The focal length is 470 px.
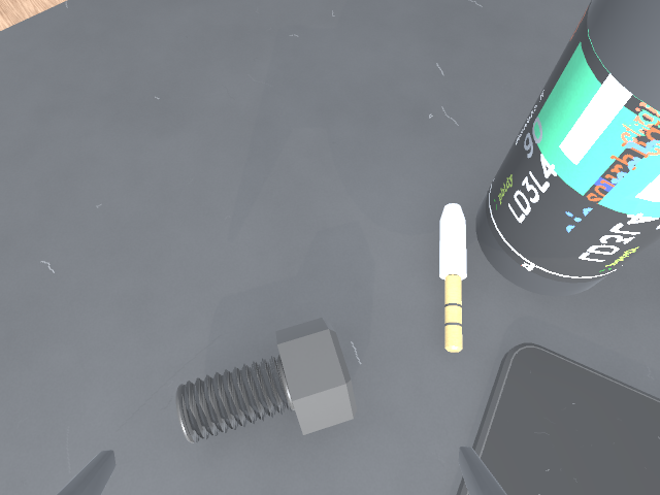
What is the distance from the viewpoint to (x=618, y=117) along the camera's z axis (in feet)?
0.358

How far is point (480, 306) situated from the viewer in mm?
185

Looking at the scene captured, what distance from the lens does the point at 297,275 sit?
19.2 centimetres

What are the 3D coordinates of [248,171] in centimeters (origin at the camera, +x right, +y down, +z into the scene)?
(-3.8, -3.5, 21.4)

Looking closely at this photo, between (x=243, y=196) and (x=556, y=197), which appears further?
(x=243, y=196)

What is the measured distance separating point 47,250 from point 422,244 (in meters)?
0.159

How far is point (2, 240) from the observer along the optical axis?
0.200 meters

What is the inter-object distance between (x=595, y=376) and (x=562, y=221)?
0.062 meters

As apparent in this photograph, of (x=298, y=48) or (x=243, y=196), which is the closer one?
(x=243, y=196)

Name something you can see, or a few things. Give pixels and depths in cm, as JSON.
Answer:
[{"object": "bolt", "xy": [268, 388], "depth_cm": 15.0}, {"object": "plug", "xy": [453, 271], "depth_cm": 18.2}]

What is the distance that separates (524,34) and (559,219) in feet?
0.502

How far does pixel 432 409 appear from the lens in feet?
0.554

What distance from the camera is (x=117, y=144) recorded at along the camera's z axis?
22.1 cm

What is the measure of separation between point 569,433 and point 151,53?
25.8 cm

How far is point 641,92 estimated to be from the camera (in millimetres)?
101

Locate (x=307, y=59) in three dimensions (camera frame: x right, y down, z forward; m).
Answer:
(-0.012, -0.098, 0.244)

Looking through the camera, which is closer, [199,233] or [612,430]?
[612,430]

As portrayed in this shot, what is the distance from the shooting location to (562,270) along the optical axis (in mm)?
166
